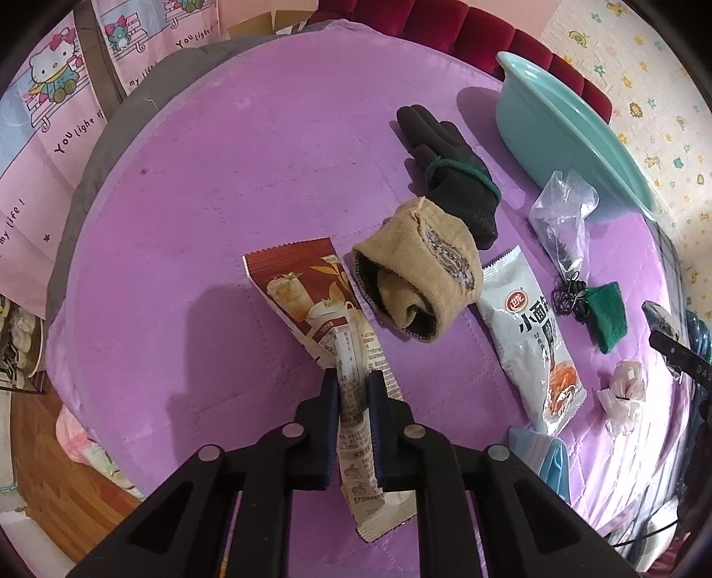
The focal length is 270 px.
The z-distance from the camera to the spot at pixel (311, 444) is 7.3 cm.
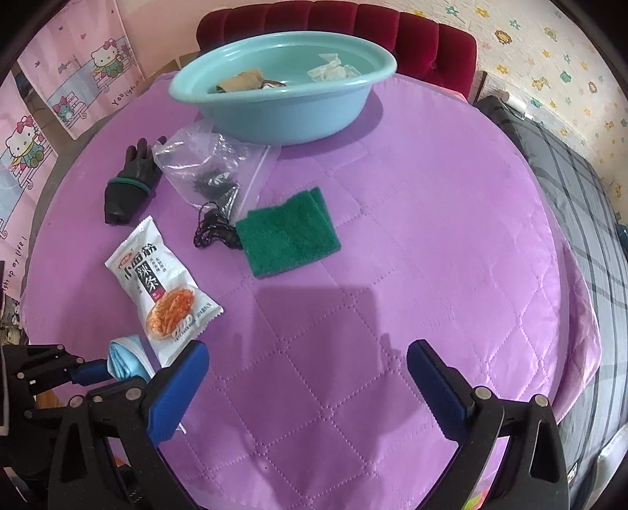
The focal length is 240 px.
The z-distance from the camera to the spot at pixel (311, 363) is 16.6 cm.
